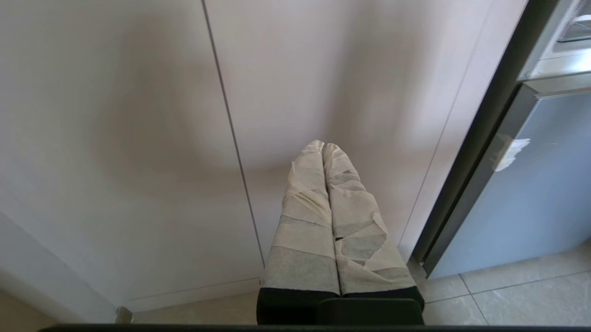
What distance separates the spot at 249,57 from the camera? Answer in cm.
47.5 cm
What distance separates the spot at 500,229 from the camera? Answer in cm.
90.2 cm
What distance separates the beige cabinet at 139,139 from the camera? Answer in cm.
53.6 cm
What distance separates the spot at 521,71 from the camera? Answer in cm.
58.0 cm
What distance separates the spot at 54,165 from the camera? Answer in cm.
53.4 cm
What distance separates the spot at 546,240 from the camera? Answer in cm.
103.8 cm
